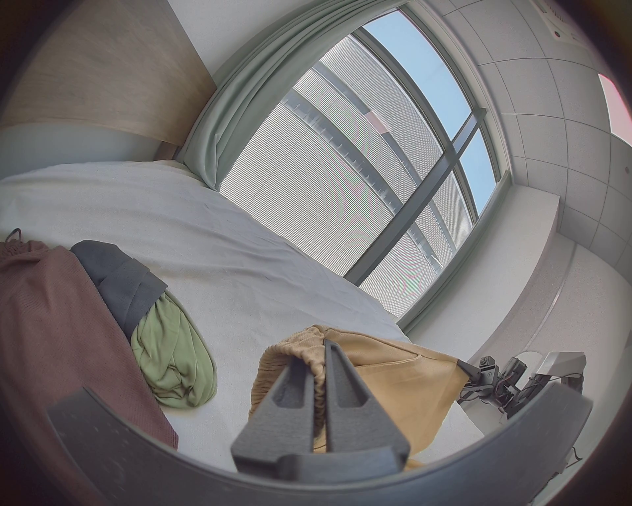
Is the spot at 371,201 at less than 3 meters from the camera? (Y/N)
Y

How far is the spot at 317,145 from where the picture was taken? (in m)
around 1.01 meters

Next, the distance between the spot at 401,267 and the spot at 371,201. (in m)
around 0.74 meters

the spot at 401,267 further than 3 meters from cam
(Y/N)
N

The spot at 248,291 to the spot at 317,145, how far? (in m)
around 1.03 meters

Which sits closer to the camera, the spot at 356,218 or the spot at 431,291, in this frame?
the spot at 356,218

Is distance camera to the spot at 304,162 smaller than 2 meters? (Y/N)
Y

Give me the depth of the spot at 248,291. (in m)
around 0.39 meters

